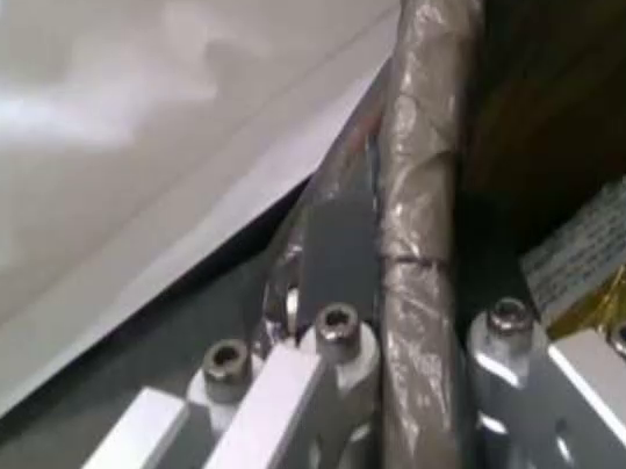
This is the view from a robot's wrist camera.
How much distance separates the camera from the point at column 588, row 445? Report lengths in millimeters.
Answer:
78 millimeters
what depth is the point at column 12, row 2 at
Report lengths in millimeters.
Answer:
208 millimeters
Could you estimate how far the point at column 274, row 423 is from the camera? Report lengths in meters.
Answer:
0.083 meters
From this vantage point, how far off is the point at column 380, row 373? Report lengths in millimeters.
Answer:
98 millimeters
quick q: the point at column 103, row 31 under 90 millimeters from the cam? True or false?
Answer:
False
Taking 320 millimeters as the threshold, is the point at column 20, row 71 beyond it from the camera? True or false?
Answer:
False
